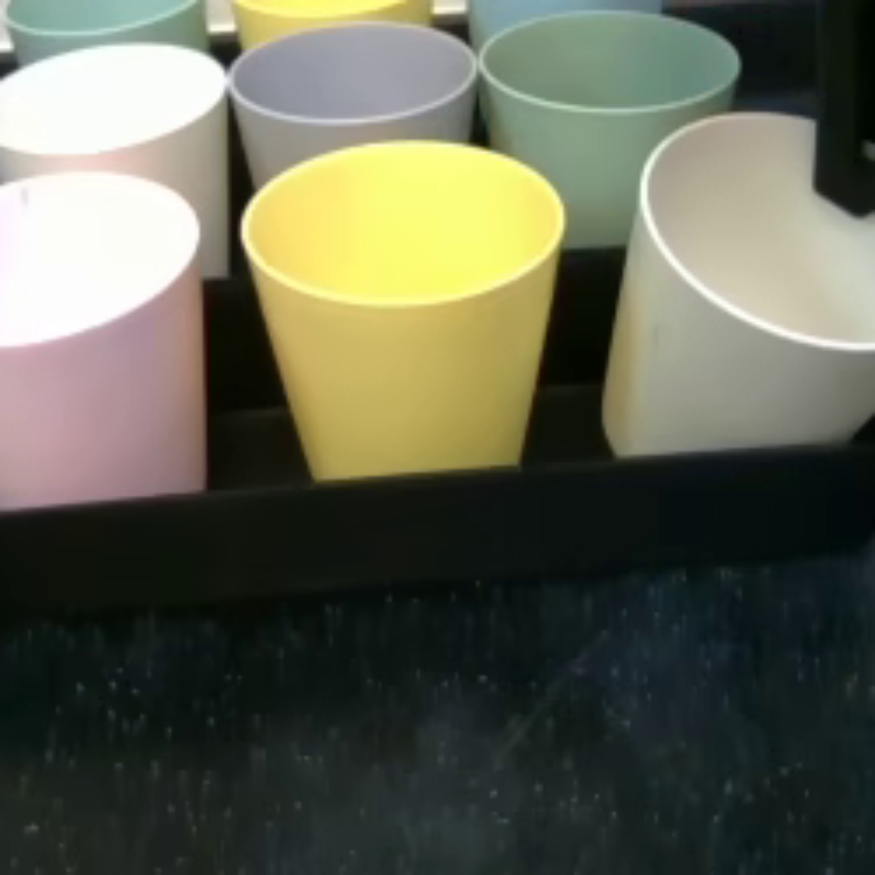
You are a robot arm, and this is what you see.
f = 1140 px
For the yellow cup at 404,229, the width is 7 cm.
